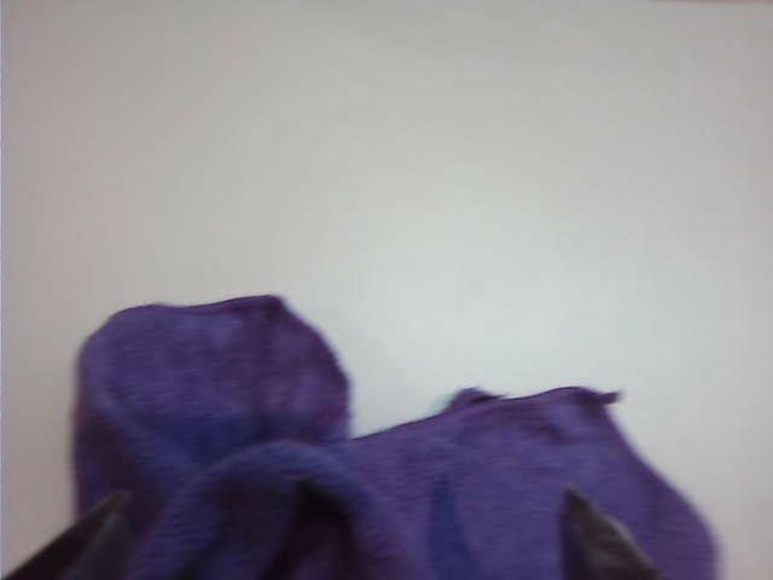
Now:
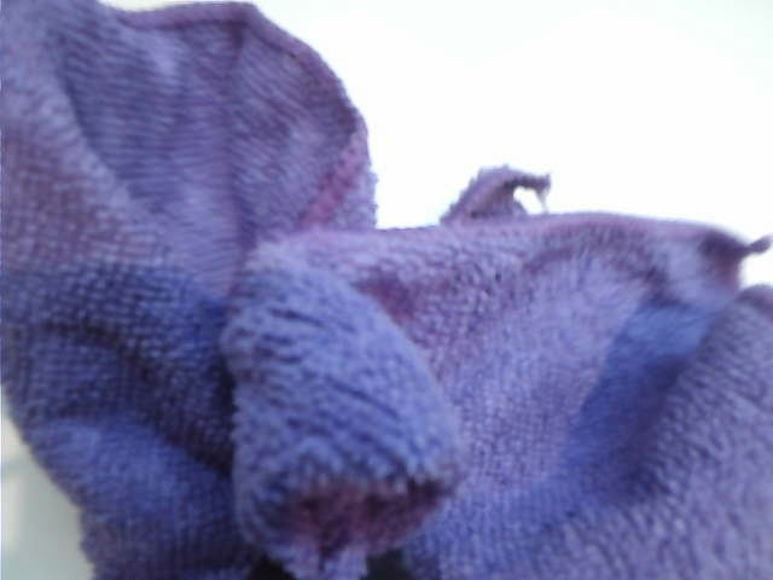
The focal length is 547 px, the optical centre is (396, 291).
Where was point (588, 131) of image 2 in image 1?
[618, 357]
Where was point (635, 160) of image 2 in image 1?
[652, 381]
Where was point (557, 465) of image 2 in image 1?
out of view
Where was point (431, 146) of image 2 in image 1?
[506, 359]
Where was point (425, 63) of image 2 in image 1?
[503, 299]
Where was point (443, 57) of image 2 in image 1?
[516, 295]
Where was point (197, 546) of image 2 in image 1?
out of view
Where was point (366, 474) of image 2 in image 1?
out of view
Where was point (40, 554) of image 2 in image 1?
out of view
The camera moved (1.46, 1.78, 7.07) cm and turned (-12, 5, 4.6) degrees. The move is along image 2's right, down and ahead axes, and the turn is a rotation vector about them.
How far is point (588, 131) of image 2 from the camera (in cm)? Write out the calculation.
Same point in image 1: (618, 357)
Lens distortion: small
With the camera's turn undone = (618, 357) rotated by (12, -5, -4.6) degrees = (564, 226)
Shift in y = 226 − 131 = 95 px
Pixels from centre = 226 − 291 = -65 px
Depth = (focal length × move down − pixels from centre × move ahead) / shift = (547 × 1.78 − (-65) × 7.07) / 95 = (973.66 − (-459.55)) / 95 = 1433.21 / 95 = 15.1 cm
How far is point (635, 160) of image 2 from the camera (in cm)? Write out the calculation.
Same point in image 1: (652, 381)
Lens distortion: small
With the camera's turn undone = (652, 381) rotated by (12, -5, -4.6) degrees = (596, 247)
Shift in y = 247 − 160 = 87 px
Pixels from centre = 247 − 291 = -44 px
Depth = (focal length × move down − pixels from centre × move ahead) / shift = (547 × 1.78 − (-44) × 7.07) / 87 = (973.66 − (-311.08)) / 87 = 1284.74 / 87 = 14.8 cm
